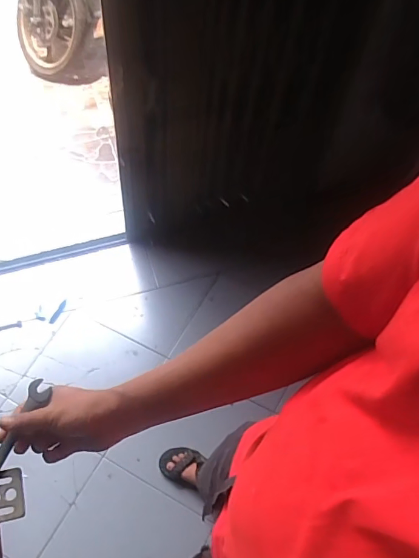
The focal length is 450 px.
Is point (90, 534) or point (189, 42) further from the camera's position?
point (189, 42)

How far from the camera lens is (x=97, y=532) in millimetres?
1161

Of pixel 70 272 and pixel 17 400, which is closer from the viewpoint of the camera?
pixel 17 400

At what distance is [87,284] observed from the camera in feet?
5.345

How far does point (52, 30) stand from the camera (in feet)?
8.102

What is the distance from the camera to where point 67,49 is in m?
2.580

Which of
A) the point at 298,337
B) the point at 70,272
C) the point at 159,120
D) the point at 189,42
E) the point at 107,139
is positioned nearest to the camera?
the point at 298,337

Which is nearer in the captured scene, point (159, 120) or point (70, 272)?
point (159, 120)

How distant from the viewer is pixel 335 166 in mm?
1987

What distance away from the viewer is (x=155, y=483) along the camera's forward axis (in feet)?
4.046

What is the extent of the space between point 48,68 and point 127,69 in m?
1.560

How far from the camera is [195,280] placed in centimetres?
170.5

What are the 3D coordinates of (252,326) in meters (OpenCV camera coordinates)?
(0.037, 0.046, 0.413)

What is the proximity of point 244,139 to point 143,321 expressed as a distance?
743mm

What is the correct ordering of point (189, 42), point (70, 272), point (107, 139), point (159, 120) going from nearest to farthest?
point (189, 42)
point (159, 120)
point (70, 272)
point (107, 139)

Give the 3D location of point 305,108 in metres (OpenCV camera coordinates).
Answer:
(0.304, -0.553, 1.735)

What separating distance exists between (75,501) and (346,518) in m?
1.180

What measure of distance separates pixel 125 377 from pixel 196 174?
2.649 ft

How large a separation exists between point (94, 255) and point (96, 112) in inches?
37.45

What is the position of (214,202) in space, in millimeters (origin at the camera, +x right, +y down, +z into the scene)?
(5, -293, 1945)

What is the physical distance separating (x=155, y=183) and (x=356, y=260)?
1435mm

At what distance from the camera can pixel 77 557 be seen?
112.3cm

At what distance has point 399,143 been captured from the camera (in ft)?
6.369
